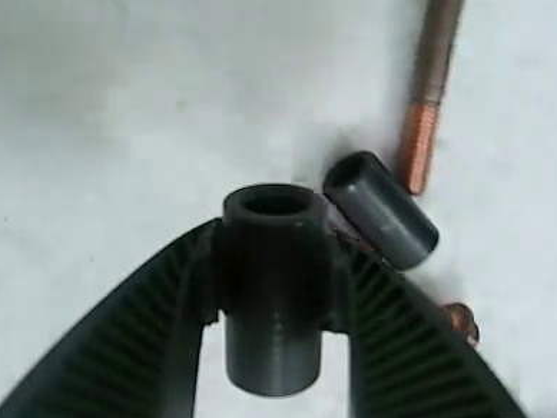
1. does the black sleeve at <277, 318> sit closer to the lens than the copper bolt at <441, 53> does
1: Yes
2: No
1
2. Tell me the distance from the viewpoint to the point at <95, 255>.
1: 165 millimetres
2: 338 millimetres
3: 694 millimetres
1
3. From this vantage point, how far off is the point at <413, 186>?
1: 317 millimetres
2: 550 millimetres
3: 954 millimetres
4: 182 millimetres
4
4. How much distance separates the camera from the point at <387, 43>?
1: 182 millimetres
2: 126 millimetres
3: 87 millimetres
1
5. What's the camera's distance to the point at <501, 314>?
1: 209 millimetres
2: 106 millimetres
1
